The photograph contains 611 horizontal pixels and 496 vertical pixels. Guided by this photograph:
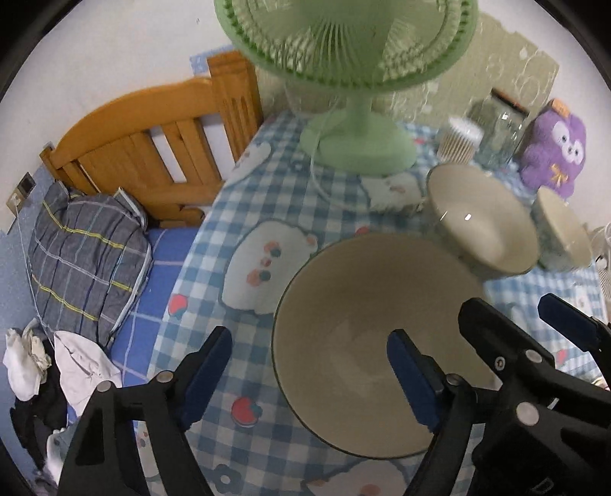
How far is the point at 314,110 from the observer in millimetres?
361

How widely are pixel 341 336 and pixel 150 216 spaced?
79.7cm

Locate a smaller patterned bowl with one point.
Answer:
(565, 233)

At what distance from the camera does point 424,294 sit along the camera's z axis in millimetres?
137

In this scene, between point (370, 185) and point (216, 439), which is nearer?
point (216, 439)

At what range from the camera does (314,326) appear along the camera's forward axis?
12.8 centimetres

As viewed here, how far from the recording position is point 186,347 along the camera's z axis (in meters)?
0.172

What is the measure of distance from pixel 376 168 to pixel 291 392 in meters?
0.264

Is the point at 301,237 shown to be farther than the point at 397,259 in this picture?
Yes

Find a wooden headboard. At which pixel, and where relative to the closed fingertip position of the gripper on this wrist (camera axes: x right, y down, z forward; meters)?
[153, 153], offset (-0.395, -0.326, 0.321)

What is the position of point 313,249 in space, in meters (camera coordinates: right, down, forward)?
(0.005, -0.016, 0.217)

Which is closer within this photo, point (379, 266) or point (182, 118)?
point (379, 266)

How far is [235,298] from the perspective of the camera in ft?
0.638

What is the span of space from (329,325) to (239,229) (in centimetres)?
14.5

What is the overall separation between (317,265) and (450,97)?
40.8cm

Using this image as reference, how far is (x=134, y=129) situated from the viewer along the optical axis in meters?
0.367

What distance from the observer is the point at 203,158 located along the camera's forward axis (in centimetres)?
45.8

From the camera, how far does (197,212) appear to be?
63.1 centimetres

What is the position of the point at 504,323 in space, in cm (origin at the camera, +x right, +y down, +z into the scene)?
(7.3, 2.1, 6.3)

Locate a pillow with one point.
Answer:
[84,260]
